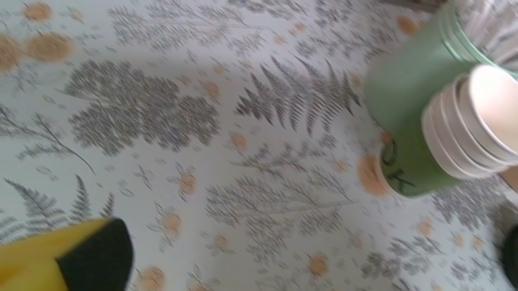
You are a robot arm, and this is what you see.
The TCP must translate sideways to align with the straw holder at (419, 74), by 4.1 in to the right.
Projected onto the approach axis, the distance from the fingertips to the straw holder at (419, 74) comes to 12.1 in.
